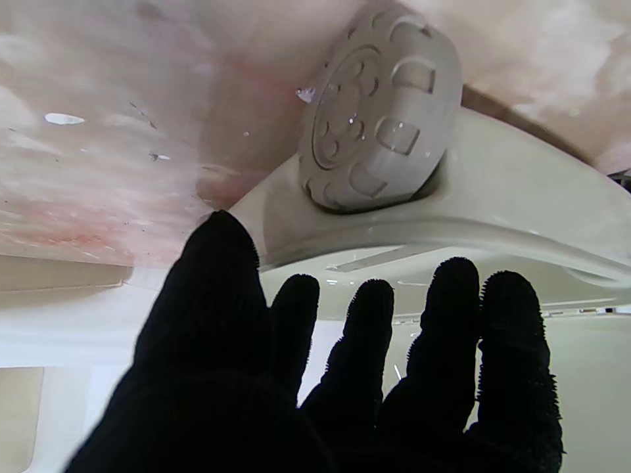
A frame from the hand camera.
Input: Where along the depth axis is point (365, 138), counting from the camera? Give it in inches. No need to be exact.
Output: It's 4 in away.
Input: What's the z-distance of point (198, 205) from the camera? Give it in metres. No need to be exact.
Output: It's 0.26 m away.
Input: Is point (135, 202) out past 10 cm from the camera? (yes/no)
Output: Yes.
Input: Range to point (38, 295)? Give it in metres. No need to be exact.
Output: Somewhere near 0.44 m.
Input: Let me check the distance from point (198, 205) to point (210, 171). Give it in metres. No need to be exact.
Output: The distance is about 0.06 m.
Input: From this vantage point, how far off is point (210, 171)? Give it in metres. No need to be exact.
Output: About 0.21 m.
